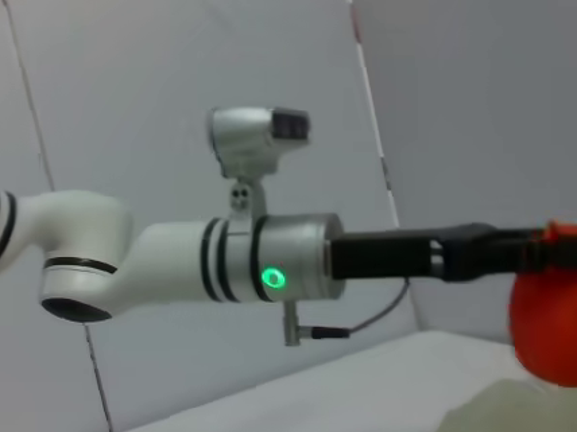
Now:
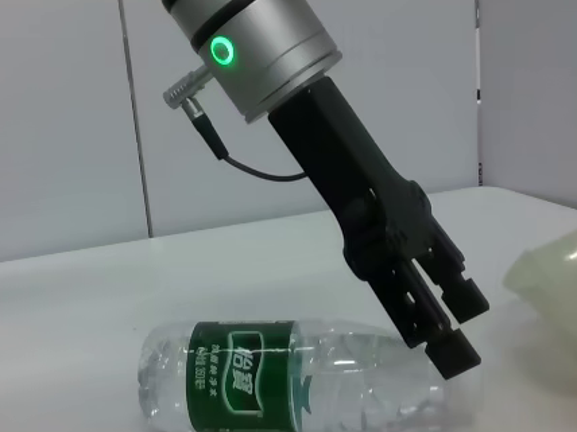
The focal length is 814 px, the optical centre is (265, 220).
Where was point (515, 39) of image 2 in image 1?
[423, 198]
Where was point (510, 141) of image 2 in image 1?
[437, 289]
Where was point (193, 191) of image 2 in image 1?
[148, 382]
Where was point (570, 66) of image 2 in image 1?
[474, 218]
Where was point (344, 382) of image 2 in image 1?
out of view
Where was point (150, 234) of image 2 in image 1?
out of view
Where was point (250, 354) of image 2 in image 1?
out of view
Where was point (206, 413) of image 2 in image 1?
out of view
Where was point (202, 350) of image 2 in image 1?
out of view
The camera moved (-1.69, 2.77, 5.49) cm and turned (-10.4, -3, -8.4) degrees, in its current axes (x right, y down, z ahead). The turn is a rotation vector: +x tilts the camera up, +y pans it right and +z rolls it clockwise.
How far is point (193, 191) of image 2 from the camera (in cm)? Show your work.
Match in image 1: (148, 382)
Lens distortion: small
Corrected for the turn = (148, 382) rotated by (10.4, 3, 8.4) degrees = (182, 217)
Disparity in y = 217 - 191 = 26 px
Pixels from centre = 217 - 220 = -3 px
Depth = (focal length * move down - pixels from centre * move ahead) / disparity = (814 * 2.77 - (-3) * 5.49) / 26 = (2254.78 - (-16.47)) / 26 = 2271.25 / 26 = 87.4 cm
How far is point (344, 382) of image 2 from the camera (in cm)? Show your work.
Match in image 1: out of view, so can't triangulate
Estimated depth ~ 41.6 cm
